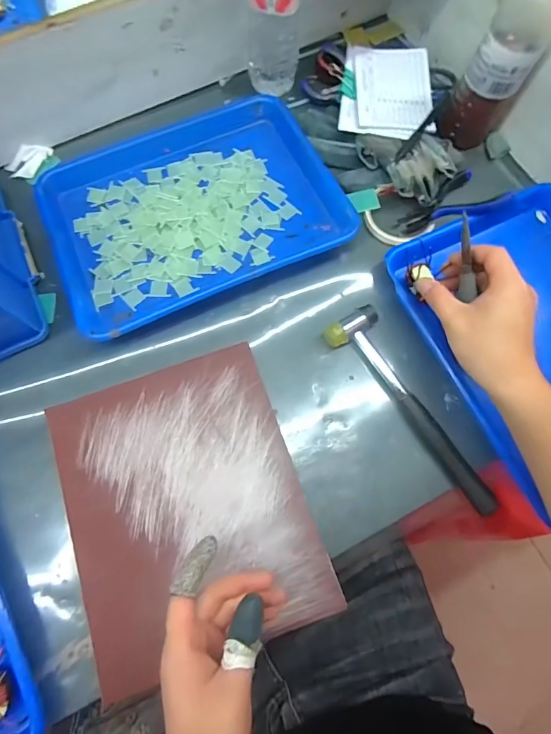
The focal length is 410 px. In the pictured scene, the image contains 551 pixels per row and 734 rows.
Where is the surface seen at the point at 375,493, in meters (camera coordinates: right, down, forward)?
(0.101, 0.128, 0.421)

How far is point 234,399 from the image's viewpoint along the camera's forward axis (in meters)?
0.441

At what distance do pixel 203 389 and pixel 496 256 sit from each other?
314 millimetres

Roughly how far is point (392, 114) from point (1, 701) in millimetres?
727

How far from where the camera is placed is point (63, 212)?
48.0 cm

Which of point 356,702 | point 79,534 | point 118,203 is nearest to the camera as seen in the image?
point 79,534

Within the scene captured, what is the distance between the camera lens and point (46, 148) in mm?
512

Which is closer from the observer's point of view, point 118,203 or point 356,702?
point 356,702

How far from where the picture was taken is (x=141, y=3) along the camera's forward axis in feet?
1.421

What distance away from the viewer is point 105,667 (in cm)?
36.2

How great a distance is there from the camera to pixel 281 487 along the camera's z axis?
41.6 cm

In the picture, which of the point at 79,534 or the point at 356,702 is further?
the point at 356,702

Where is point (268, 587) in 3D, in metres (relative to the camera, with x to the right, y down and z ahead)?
(-0.006, 0.181, 0.338)

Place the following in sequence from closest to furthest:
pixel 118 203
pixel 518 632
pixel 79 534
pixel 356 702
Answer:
pixel 79 534 → pixel 356 702 → pixel 118 203 → pixel 518 632

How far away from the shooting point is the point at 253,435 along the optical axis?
430 mm

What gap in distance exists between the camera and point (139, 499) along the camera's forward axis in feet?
1.323

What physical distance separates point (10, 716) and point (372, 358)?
456 millimetres

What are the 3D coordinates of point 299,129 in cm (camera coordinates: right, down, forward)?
(2.8, -29.7, 50.6)

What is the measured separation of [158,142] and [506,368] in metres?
0.488

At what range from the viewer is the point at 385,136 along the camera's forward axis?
508 millimetres

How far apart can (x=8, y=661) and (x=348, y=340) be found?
0.432 m

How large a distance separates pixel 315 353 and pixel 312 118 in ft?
1.028

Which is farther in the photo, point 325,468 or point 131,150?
point 131,150
